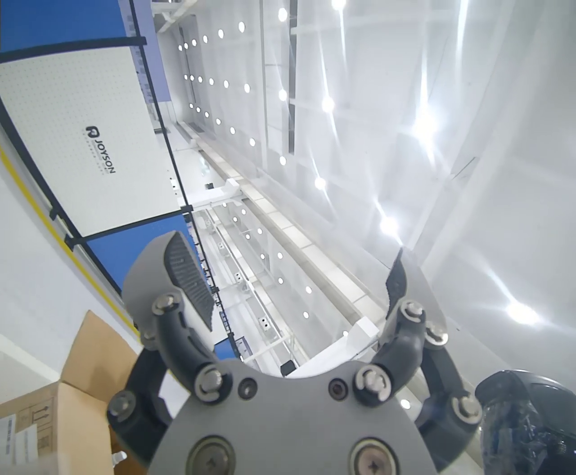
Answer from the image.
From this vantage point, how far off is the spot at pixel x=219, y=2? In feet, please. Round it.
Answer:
about 24 ft
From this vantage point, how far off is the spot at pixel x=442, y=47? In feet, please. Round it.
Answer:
about 11 ft
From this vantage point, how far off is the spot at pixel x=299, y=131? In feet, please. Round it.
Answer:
about 23 ft
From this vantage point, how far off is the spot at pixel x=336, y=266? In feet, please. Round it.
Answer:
about 24 ft
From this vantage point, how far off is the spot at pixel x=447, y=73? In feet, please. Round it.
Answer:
about 12 ft
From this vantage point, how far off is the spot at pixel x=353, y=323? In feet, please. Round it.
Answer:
about 21 ft
